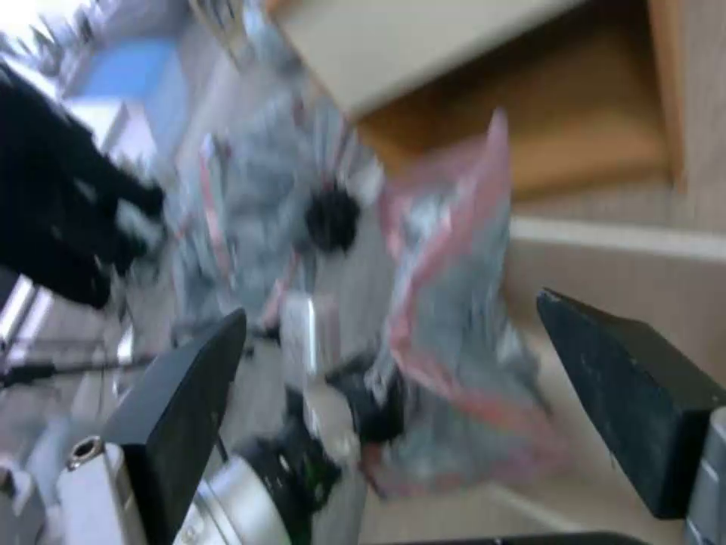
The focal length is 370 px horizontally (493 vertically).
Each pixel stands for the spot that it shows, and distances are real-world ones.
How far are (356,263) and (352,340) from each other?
136mm

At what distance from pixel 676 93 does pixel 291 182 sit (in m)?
0.765

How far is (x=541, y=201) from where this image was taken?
596 mm

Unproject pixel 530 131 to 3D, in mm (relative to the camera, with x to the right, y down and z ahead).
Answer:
(263, -171, 575)

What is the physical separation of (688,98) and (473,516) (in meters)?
0.531

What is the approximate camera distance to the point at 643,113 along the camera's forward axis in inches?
18.79

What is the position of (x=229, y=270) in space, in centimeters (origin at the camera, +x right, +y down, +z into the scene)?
(-36.2, -1.1, 99.8)

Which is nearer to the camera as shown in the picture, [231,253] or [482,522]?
[482,522]

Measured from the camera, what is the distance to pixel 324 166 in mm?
1002

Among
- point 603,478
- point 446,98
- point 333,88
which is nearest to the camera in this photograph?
point 603,478

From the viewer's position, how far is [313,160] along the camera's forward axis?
39.05 inches

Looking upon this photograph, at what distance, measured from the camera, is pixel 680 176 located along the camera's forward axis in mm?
481

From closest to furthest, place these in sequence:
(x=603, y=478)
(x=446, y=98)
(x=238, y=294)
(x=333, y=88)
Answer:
(x=603, y=478) → (x=333, y=88) → (x=446, y=98) → (x=238, y=294)

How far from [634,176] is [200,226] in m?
1.003

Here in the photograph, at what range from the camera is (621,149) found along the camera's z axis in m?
0.496

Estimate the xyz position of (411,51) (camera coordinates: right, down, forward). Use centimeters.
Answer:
(6.2, -21.8, 47.4)

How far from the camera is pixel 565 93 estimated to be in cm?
55.5

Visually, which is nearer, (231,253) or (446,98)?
(446,98)

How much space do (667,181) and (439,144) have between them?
34.9 cm

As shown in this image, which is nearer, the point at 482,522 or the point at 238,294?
the point at 482,522

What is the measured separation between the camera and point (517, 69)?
626 millimetres

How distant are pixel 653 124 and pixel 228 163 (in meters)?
0.919

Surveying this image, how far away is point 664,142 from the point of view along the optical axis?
47.4 centimetres
